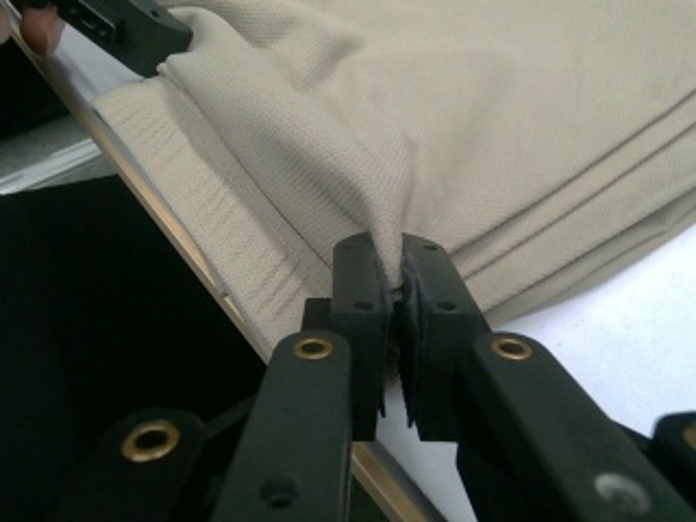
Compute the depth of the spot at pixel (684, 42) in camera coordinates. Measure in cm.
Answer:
17.4 centimetres
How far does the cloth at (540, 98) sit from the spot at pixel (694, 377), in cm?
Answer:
9.9 centimetres
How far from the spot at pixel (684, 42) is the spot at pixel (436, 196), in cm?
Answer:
12.7 centimetres
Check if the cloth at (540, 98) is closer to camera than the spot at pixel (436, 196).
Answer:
nope
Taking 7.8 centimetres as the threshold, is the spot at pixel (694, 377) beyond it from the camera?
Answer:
yep
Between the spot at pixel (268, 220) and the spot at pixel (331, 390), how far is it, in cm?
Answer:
6.8 centimetres
